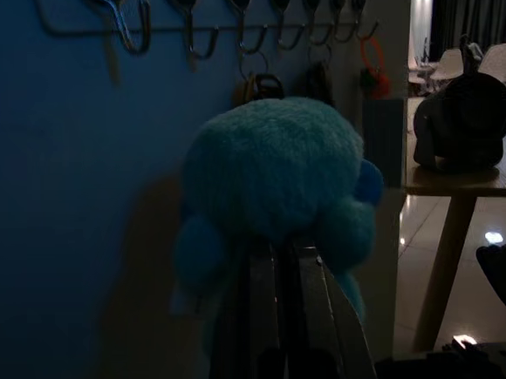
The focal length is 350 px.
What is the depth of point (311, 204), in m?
0.104
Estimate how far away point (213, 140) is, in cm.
11.2
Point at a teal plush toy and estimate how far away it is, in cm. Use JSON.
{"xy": [276, 169], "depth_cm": 10.3}
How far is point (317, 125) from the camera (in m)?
0.115
